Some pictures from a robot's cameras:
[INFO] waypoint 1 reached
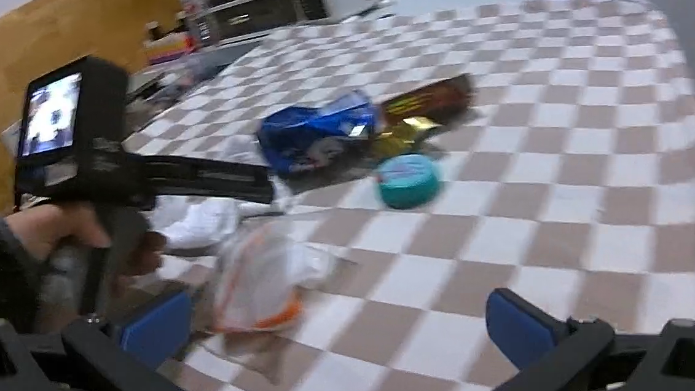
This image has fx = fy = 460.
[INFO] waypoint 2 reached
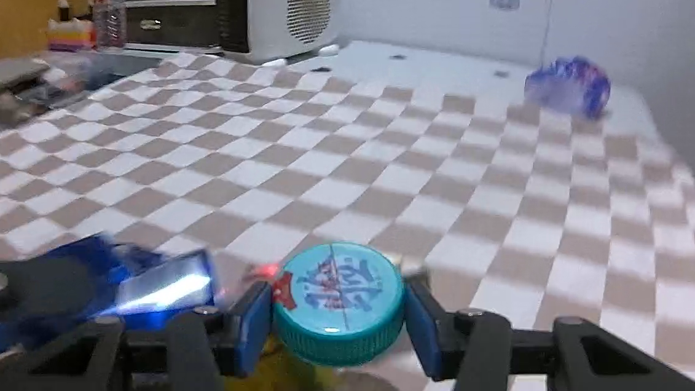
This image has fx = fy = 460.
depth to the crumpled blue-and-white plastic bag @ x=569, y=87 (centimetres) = 49
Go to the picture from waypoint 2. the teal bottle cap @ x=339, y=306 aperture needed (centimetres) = 4
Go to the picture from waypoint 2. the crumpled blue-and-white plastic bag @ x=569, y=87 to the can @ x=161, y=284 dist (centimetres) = 49
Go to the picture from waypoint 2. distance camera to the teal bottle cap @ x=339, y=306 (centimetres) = 12
